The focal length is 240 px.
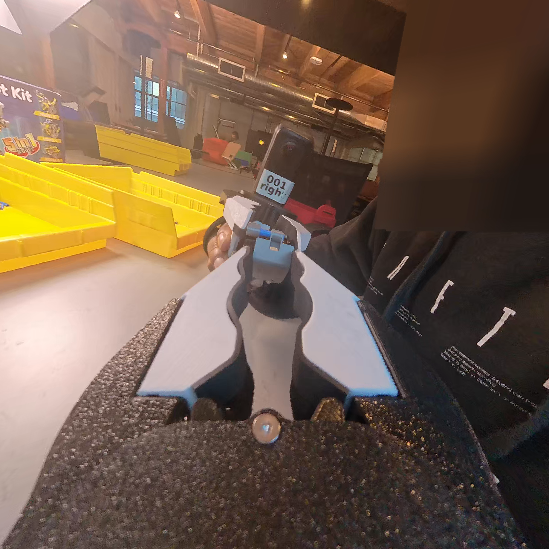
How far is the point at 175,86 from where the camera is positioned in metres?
4.897

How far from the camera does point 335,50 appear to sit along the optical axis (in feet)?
11.057

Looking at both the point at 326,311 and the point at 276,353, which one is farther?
the point at 276,353

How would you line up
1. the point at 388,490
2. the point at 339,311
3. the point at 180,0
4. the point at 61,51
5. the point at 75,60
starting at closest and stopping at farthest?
the point at 388,490
the point at 339,311
the point at 61,51
the point at 75,60
the point at 180,0

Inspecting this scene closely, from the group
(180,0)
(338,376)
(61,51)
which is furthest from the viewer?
(180,0)

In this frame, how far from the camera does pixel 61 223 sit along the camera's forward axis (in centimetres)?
44.9

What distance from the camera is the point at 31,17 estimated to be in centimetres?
47.1

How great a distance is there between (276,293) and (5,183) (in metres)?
0.555

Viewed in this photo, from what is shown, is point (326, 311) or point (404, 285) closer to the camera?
point (326, 311)

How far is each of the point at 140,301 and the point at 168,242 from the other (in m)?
0.149

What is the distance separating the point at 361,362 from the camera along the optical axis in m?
0.071

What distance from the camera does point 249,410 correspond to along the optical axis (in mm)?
230

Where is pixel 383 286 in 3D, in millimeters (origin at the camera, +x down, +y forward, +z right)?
(15, 293, 133)

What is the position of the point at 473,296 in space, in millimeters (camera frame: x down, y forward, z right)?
(18, 194, 160)

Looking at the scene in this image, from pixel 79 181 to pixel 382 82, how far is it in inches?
244.87

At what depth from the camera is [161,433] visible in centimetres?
5.1

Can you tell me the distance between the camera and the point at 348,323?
0.084 metres

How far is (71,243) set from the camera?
0.357m

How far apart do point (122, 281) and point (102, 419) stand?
358 mm

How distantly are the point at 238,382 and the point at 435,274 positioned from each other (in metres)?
0.232

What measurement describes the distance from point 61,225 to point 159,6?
6158 millimetres

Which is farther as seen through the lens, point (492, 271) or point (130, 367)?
point (492, 271)

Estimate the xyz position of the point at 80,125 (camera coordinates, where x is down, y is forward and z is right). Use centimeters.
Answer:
(-49.3, 80.1, -64.4)
